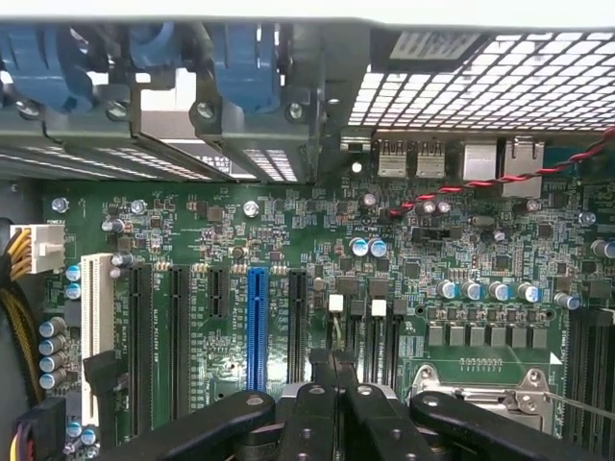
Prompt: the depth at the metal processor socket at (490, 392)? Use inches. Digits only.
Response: 7.6

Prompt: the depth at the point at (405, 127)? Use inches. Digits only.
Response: 6.1

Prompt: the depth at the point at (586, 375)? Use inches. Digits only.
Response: 7.5

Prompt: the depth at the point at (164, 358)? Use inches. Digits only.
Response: 7.9

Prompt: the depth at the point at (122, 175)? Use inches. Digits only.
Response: 6.7

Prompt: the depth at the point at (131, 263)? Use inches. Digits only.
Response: 7.7

